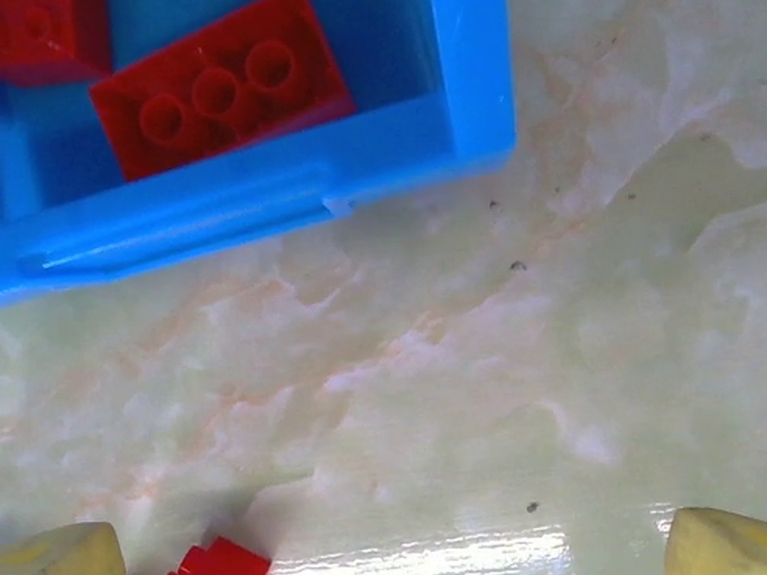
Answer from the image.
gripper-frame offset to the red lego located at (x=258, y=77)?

left by 3.4 cm; up by 6.1 cm; forward by 9.9 cm

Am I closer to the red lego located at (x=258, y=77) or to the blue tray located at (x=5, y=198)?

the red lego

